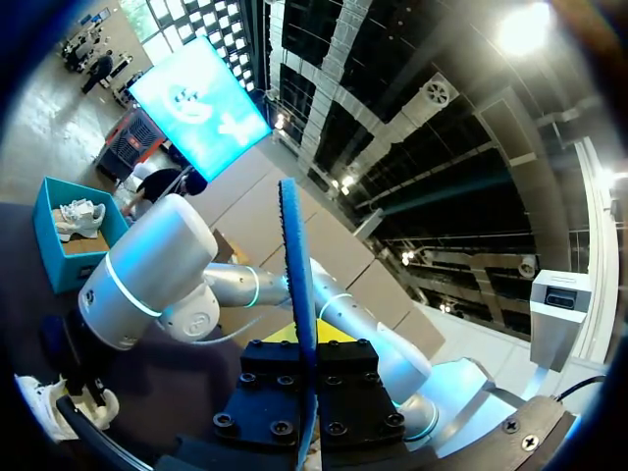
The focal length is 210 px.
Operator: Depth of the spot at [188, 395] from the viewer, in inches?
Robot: about 16 in
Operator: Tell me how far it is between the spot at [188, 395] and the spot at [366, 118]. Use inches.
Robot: about 254 in
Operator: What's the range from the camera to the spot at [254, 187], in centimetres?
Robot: about 233 cm
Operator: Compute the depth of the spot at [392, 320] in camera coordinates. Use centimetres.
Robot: about 205 cm
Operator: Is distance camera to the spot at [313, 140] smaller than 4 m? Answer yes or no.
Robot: no
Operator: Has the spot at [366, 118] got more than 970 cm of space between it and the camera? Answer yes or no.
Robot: no
